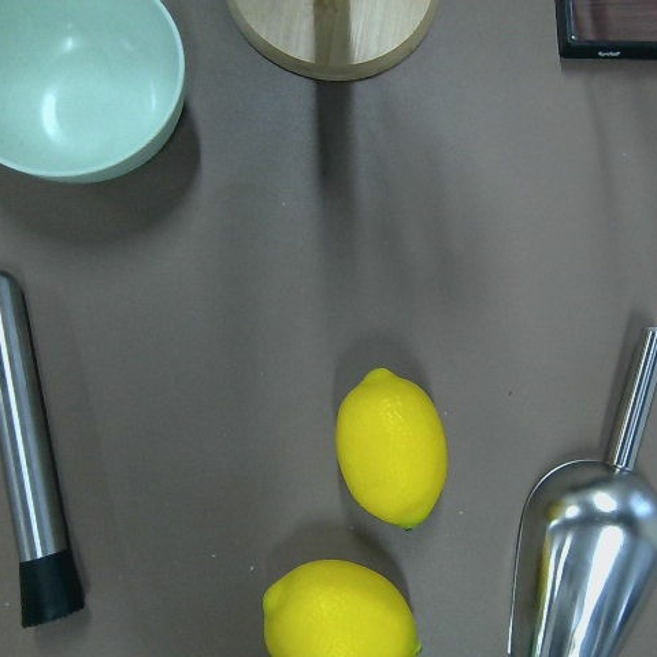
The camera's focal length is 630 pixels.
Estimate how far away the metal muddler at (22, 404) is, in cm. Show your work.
Physical span ~ 20.2 cm
Edges: (4, 274), (53, 618)
Span in the image = sqrt((53 - 4)**2 + (618 - 274)**2) = 347 px
Distance = focal length * physical span / span in the image = 630 * 20.2 / 347 = 36.7 cm
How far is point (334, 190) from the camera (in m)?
0.427
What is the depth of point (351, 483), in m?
0.361
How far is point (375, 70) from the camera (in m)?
0.439
